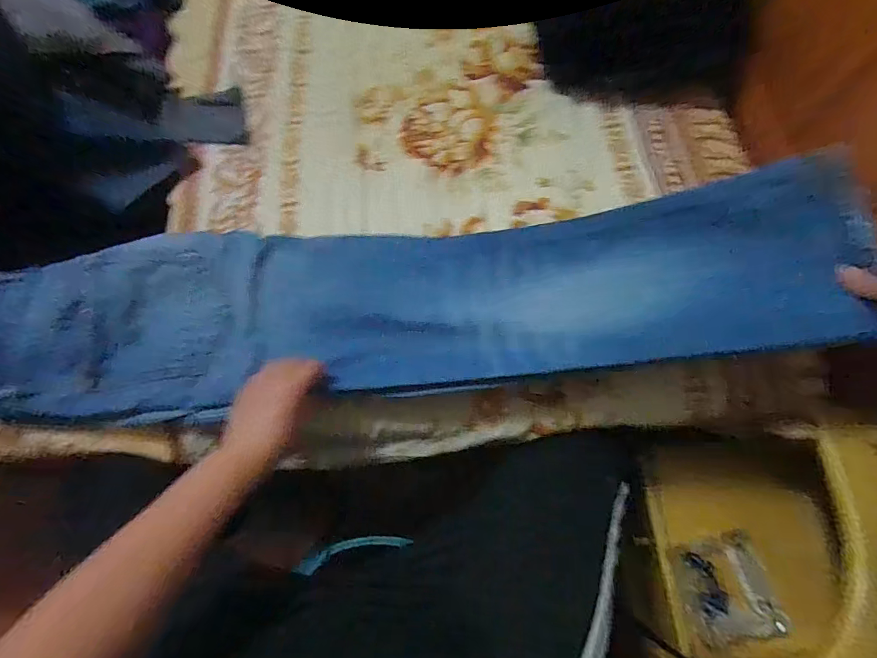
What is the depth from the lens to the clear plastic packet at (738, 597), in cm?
55.5
